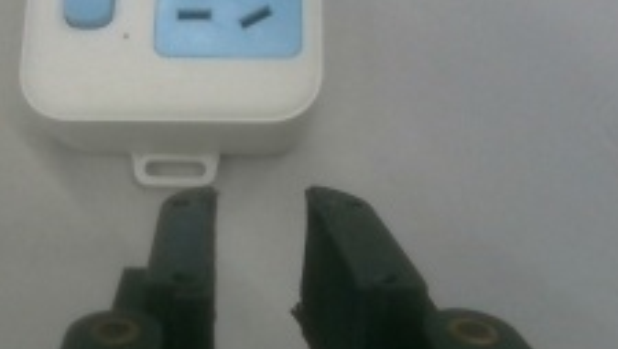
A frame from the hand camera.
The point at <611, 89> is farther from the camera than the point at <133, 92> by 1.8 inches.
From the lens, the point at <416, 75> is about 6.8 inches away.
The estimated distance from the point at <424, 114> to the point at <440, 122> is 0.2 inches.
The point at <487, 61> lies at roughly 6.9 inches from the camera.
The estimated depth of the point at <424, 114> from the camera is 6.7 inches.
